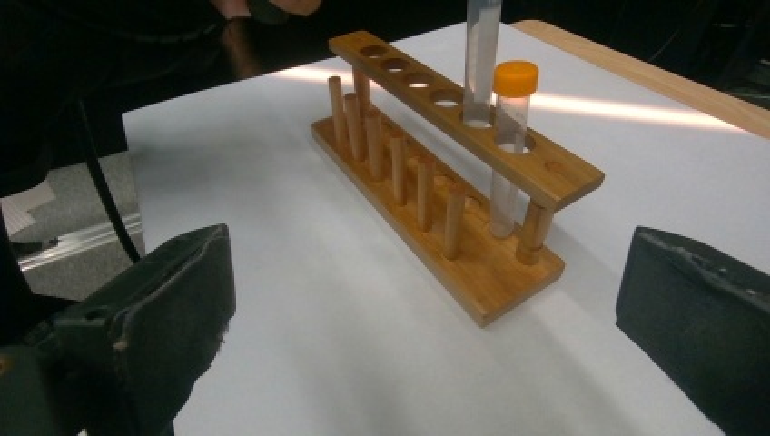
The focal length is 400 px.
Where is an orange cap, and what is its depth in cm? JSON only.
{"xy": [516, 71], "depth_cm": 18.8}
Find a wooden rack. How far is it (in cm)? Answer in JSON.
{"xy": [493, 269], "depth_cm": 24.3}
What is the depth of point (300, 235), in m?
0.292
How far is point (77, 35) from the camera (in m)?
0.240
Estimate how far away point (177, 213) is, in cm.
31.4
